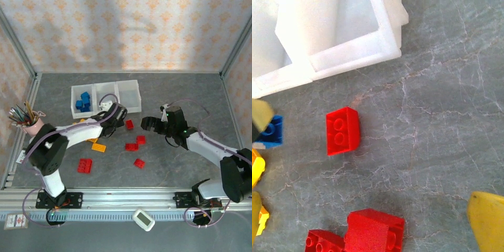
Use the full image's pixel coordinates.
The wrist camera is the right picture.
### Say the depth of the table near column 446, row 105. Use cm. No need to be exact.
Roughly 19 centimeters.

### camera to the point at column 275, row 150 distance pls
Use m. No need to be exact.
Roughly 0.30 meters.

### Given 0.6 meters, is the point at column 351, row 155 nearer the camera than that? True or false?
True.

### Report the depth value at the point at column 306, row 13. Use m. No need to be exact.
Roughly 0.24 meters.

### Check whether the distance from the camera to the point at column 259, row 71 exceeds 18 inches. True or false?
False.

